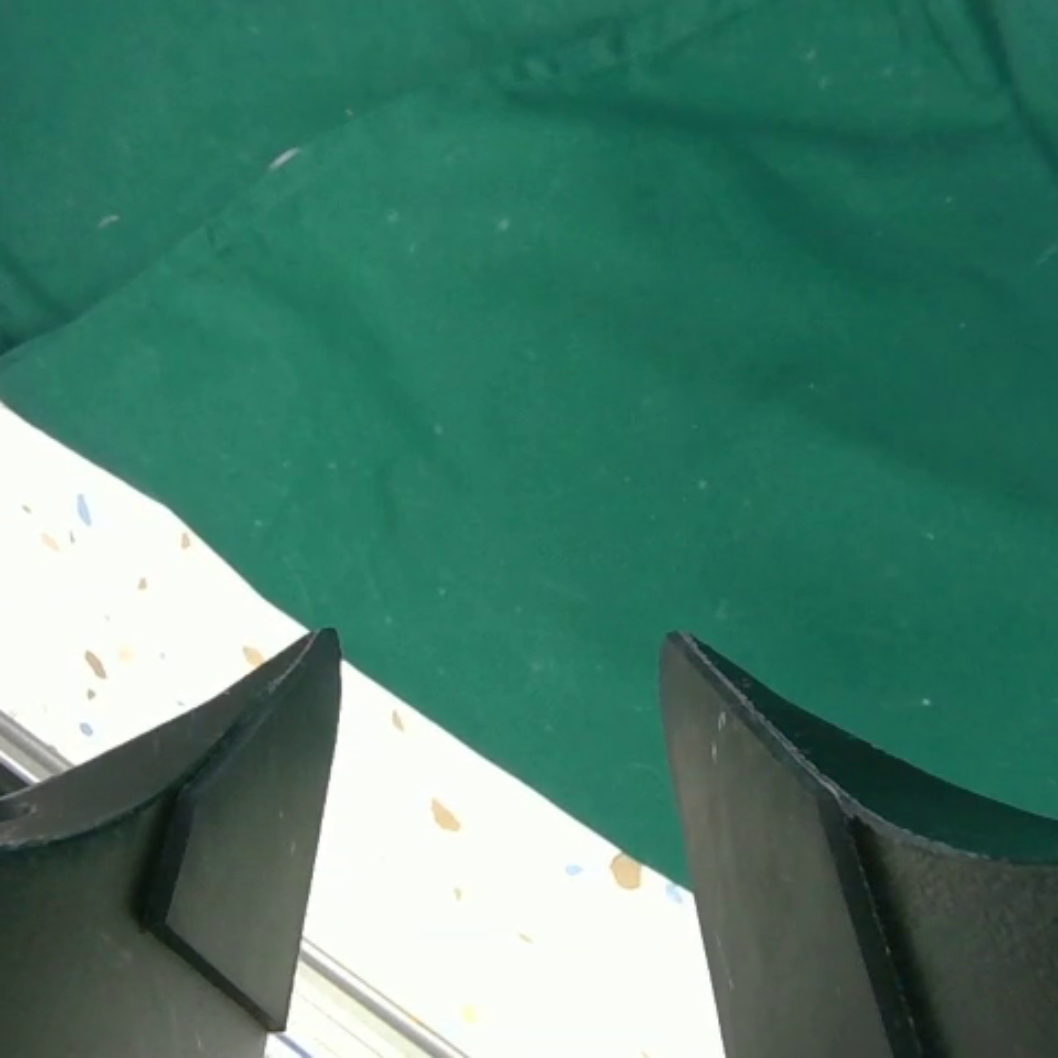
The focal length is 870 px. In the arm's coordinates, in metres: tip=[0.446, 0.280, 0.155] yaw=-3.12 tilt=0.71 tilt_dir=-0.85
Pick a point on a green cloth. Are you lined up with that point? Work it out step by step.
Green cloth: at (761, 325)
Going straight down, the gripper lands at: (677, 502)
Error right in the picture ≈ 0.018 m
Error up in the picture ≈ 0.046 m
Picture right, in the arm's axes = (cos(yaw), sin(yaw)) = (cos(-3.12), sin(-3.12)) = (-1.000, -0.022)
Picture up, in the arm's axes = (-sin(yaw), cos(yaw)) = (0.022, -1.000)
Move = error right × picture right + error up × picture up = 0.018 × (-1.000, -0.022) + 0.046 × (0.022, -1.000) = (-0.017, -0.046) m
Goal = tip + move = (0.446, 0.280) + (-0.017, -0.046) = (0.429, 0.234) m
Distance to move = √((-0.017)² + (-0.046)²) = 0.049 m
Lined up (within 0.02 m)? 0.049 ≥ 0.02, so no
